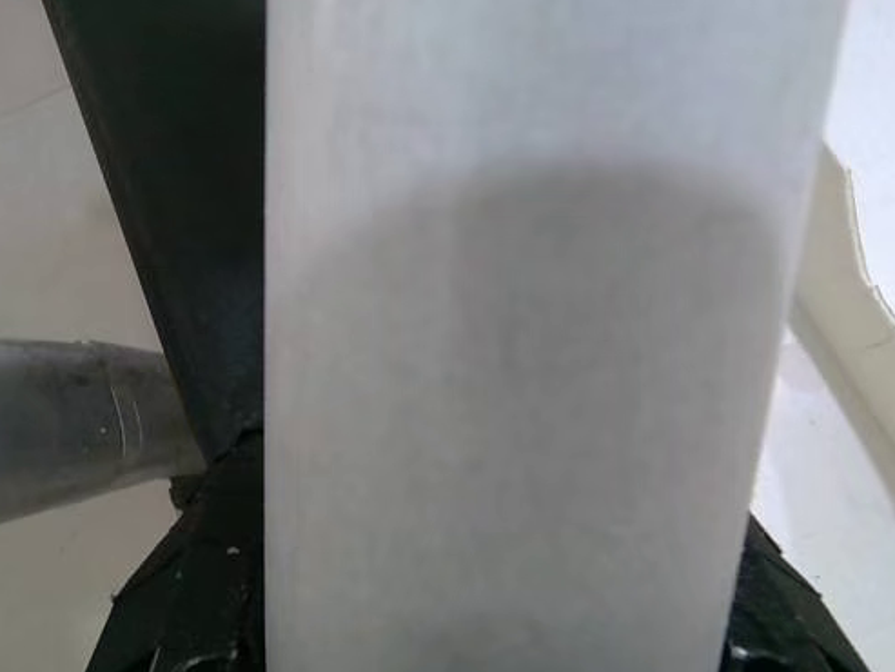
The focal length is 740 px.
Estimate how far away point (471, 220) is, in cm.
5.0
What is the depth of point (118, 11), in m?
0.189
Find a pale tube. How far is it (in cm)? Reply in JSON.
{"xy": [592, 344], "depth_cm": 5.1}
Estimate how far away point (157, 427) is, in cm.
44.0
